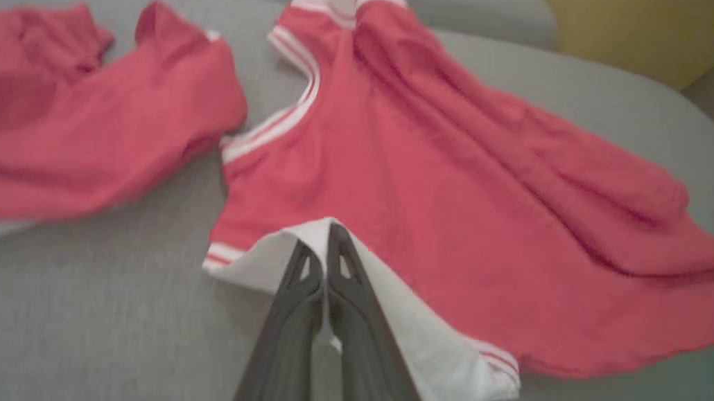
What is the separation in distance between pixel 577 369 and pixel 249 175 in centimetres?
20.7

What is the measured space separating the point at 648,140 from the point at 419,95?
0.306 meters

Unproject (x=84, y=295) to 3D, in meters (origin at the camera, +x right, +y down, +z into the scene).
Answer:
(-0.128, 0.045, 0.144)

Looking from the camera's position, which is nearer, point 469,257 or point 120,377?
point 120,377

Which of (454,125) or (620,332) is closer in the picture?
(620,332)

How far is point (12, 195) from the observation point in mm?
134

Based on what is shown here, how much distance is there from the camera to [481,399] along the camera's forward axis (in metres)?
0.139

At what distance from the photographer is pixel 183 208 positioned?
18.0 centimetres

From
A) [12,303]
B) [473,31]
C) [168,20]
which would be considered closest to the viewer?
[12,303]

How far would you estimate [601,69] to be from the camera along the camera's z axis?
50.1 centimetres

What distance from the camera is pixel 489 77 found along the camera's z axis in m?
0.359

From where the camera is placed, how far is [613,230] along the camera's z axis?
0.254m

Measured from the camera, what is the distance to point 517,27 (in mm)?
640

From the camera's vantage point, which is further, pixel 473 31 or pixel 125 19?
pixel 473 31

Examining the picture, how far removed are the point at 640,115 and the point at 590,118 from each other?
12.1 cm

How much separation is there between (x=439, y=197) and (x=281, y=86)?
0.473 feet

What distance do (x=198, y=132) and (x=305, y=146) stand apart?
0.067 meters

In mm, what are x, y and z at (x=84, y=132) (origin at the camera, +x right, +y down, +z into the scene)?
(-134, -34, 152)

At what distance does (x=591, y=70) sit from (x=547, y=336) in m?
0.435

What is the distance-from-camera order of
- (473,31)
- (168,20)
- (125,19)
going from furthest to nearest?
(473,31) → (125,19) → (168,20)

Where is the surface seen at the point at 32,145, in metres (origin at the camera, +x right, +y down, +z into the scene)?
(-0.155, -0.027, 0.144)

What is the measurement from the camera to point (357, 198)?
8.05 inches

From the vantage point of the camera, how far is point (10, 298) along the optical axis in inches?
5.24
